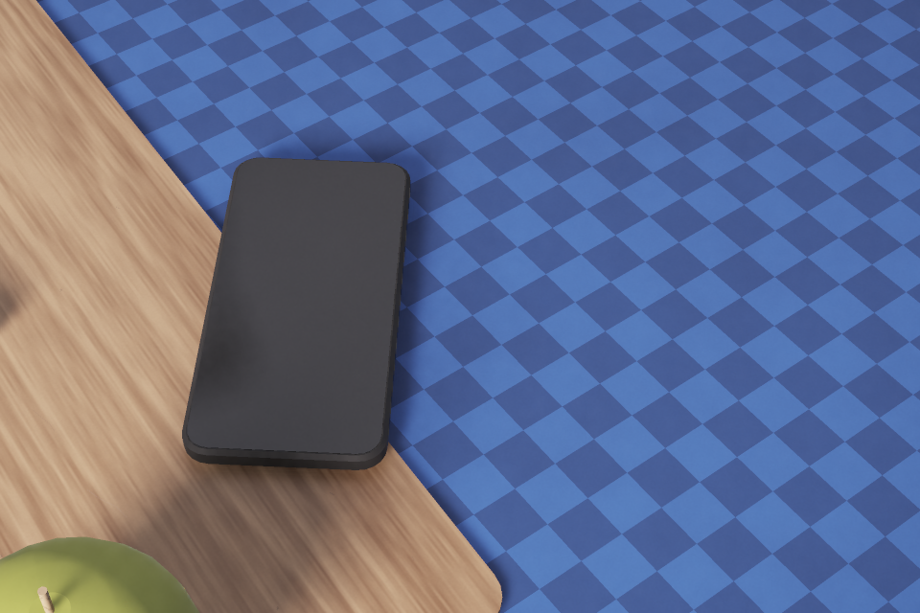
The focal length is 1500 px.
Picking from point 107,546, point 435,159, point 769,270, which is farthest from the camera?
point 435,159

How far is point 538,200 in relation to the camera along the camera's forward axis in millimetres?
600

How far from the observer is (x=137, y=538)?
0.491 m

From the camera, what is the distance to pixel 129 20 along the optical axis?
0.669m

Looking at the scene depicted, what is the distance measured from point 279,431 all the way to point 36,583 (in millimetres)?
124

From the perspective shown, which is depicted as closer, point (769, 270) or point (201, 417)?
point (201, 417)

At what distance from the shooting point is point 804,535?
0.499 meters

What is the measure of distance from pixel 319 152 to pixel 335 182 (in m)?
0.031

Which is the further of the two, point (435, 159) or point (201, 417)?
point (435, 159)

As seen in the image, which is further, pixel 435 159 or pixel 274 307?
pixel 435 159

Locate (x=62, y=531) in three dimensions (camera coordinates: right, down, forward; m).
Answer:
(-0.130, 0.074, 0.493)

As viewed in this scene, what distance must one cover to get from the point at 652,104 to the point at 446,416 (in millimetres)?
187

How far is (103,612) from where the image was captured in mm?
397

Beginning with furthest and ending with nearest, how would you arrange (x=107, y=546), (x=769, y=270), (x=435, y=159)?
(x=435, y=159), (x=769, y=270), (x=107, y=546)

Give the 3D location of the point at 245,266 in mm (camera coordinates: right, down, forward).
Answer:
(-80, -15, 560)

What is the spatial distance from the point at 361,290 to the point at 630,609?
0.155 m

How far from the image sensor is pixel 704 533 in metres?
0.499

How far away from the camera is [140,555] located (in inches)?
16.66

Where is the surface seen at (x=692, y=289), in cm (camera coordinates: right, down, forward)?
(8.8, -0.6, 57.0)

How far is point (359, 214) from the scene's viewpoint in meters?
0.578

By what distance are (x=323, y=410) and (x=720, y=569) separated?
0.471 feet

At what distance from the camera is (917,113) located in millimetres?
638

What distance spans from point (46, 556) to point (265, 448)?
10.8 cm
